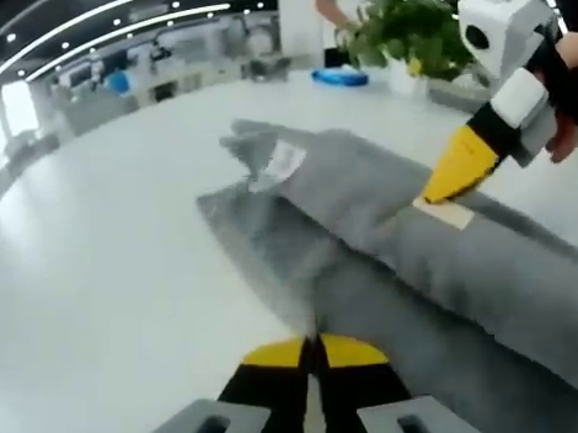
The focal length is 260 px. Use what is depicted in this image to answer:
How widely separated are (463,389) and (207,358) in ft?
0.417

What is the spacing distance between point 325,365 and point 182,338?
0.087 metres

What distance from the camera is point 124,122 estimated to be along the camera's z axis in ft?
2.189

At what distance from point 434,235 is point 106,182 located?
0.404 metres

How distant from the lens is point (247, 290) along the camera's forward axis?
0.154m

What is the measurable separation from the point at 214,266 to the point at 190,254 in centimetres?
2.6

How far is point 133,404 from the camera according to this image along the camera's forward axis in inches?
3.70

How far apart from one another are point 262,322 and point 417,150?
0.912ft

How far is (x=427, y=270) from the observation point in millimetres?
114

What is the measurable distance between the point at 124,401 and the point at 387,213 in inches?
7.49

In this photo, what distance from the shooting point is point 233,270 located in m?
0.169

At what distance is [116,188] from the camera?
29.3 cm

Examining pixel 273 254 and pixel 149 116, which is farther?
pixel 149 116

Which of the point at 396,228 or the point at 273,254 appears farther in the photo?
the point at 273,254

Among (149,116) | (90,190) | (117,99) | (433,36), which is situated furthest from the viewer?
(117,99)

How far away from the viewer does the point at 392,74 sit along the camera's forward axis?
0.608 m

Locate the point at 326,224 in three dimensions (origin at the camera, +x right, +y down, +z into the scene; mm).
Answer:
(25, 5, 173)

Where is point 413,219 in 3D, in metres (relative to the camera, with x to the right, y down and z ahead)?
(0.068, 0.001, 0.131)

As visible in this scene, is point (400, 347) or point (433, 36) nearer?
point (400, 347)

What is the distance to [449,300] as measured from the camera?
104 mm

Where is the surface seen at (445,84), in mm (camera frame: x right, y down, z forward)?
(347, -307, 460)

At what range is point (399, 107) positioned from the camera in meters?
0.469

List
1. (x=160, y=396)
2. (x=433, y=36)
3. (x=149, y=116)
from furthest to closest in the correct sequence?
(x=149, y=116) > (x=433, y=36) > (x=160, y=396)
